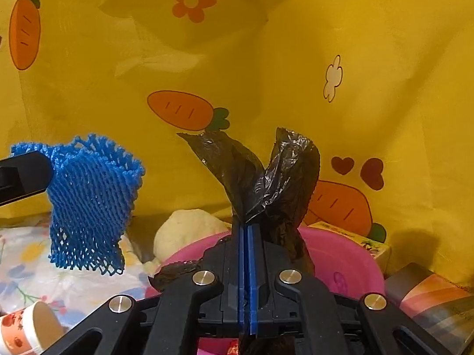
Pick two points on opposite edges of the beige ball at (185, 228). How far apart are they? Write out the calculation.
True span ≈ 12.1 cm
Edge pixels: (153, 244), (212, 215)
Span in the image = √((212 - 153)² + (244 - 215)²) = 66 px
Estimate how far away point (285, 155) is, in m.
0.116
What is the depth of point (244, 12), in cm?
47.8
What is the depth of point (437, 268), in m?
0.284
